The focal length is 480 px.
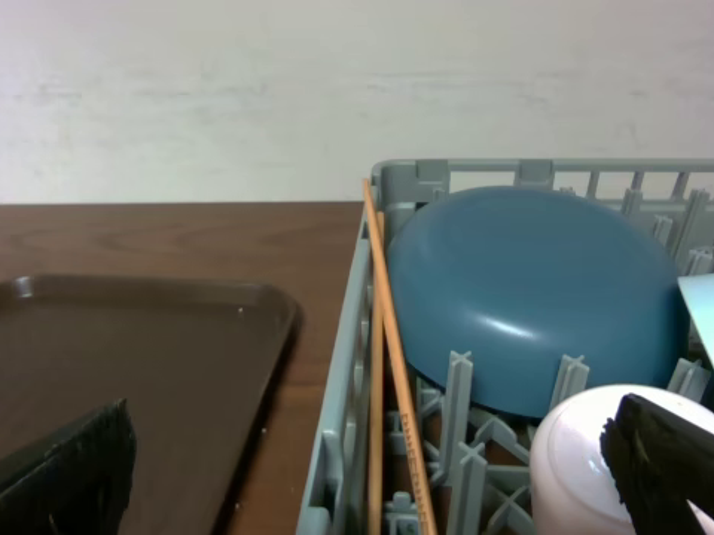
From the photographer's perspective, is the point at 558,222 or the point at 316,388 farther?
the point at 316,388

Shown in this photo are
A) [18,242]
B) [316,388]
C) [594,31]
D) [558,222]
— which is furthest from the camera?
[18,242]

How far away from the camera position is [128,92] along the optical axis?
0.569m

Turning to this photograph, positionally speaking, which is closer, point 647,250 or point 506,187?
point 647,250

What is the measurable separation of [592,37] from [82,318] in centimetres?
57.1

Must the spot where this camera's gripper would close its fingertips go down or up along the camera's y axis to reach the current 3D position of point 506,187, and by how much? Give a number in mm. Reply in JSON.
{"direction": "up", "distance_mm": 93}

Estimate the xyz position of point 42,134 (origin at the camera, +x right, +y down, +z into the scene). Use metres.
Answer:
(-0.393, -0.167, 0.603)

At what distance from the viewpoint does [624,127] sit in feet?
1.780

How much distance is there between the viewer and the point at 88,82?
56.7 centimetres

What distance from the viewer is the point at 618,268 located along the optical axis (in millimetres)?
271

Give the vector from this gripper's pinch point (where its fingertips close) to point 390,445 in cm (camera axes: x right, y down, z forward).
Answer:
(1.9, 7.0, 18.7)

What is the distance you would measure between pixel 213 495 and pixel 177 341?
152 millimetres

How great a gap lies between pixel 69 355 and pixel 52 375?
0.021 m

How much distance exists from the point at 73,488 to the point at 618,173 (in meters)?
0.490

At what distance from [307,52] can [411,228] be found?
0.308m

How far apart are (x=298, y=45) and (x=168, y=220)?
25.6 cm

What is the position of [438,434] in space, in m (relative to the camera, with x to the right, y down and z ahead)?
(0.049, 0.100, 0.287)

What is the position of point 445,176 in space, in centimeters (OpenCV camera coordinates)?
(8.2, -8.4, 44.4)

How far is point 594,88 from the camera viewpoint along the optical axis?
20.66 inches

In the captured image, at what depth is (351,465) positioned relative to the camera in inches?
8.11

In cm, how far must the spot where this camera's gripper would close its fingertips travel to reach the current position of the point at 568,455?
7.4

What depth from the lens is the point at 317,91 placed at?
21.71 inches

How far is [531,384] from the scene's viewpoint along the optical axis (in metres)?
0.245

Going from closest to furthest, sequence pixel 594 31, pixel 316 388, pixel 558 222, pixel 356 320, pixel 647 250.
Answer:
pixel 356 320, pixel 647 250, pixel 558 222, pixel 316 388, pixel 594 31

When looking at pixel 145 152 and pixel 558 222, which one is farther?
pixel 145 152

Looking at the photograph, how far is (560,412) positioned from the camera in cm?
15.1

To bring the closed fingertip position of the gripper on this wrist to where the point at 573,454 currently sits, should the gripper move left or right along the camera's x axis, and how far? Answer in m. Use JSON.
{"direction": "right", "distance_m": 0.060}
